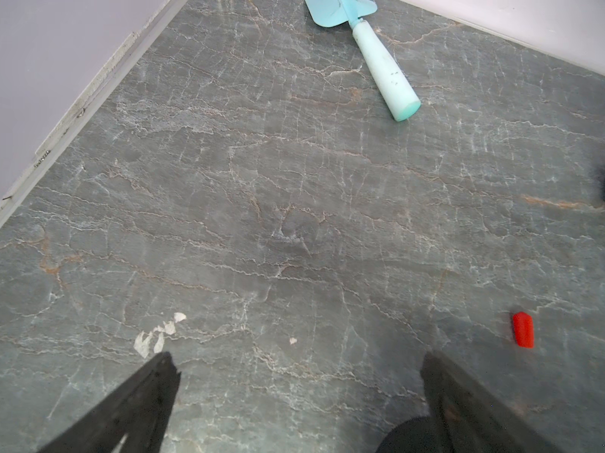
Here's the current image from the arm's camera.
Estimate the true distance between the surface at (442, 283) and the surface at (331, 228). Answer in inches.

3.9

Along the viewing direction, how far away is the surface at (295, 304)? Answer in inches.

7.9

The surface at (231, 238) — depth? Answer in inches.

8.3

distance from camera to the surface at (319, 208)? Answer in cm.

22.5

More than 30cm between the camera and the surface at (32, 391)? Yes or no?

no

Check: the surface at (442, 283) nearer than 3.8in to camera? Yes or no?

no

